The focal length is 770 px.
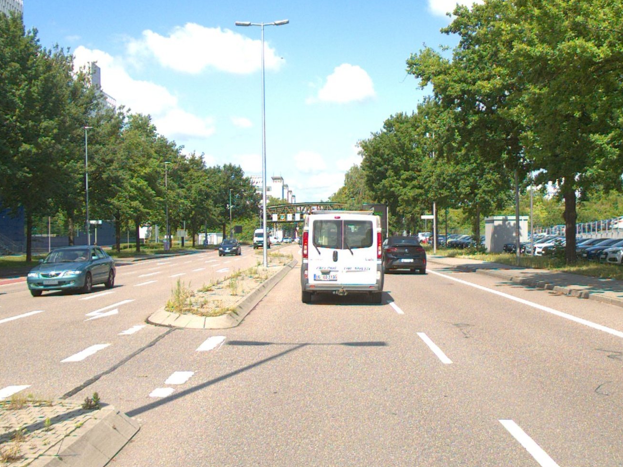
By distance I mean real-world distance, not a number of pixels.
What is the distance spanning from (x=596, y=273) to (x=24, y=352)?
2051 cm

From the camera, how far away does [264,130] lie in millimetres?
33854

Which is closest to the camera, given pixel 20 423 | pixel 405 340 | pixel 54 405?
pixel 20 423

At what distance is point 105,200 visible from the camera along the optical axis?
72.9 m

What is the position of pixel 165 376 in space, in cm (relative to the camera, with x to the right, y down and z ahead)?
(-160, 149, 853)

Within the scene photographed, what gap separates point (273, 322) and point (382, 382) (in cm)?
561

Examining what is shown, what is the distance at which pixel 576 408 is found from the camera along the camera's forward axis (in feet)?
22.5

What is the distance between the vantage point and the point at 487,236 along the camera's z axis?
5988 centimetres

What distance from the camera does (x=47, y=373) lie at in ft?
28.9

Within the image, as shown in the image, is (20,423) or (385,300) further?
(385,300)

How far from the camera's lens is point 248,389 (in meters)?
7.75

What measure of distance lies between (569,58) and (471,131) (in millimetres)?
12595

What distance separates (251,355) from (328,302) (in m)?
7.76

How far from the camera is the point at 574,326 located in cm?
1340

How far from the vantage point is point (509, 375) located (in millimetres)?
8517

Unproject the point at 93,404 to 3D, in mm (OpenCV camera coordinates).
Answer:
(-1729, 1291, 6214)

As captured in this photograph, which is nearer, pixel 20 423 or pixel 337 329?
pixel 20 423

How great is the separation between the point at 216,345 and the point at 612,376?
205 inches

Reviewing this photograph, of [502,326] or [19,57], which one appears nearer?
[502,326]

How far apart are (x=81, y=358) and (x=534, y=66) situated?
52.6 feet

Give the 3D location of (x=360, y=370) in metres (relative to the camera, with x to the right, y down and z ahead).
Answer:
(0.56, 1.50, 8.88)

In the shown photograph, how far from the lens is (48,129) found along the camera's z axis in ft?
158

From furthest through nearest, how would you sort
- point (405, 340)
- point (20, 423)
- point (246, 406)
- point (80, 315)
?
point (80, 315)
point (405, 340)
point (246, 406)
point (20, 423)
